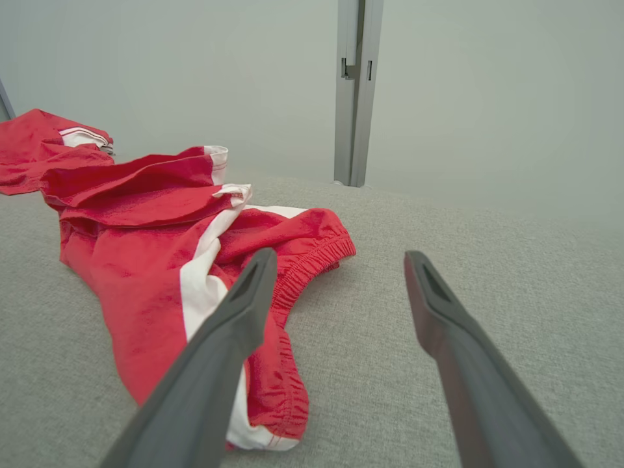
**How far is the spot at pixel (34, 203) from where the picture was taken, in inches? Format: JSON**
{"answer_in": 15.5}

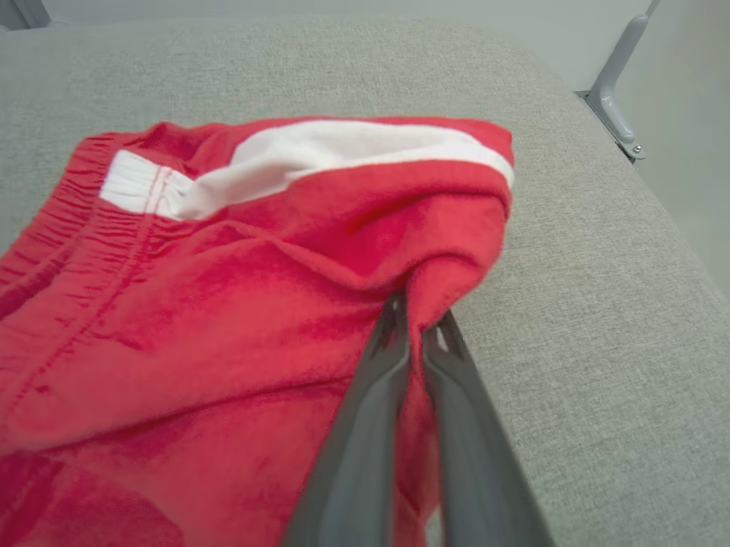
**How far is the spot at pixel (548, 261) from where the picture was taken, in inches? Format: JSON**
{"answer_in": 7.3}

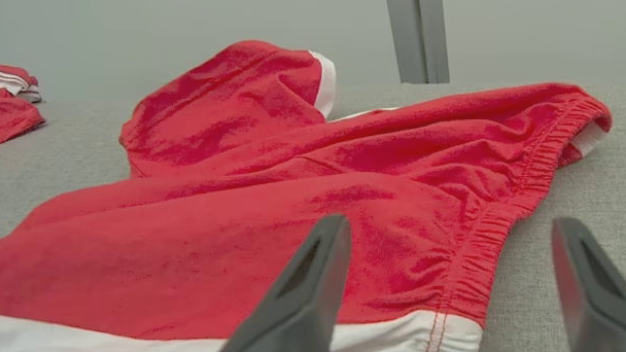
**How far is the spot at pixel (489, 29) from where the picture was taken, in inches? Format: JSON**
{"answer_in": 26.2}

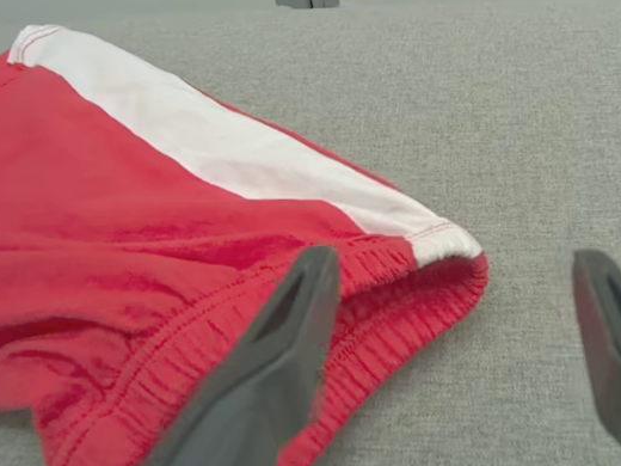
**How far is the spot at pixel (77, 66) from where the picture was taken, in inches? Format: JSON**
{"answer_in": 12.5}

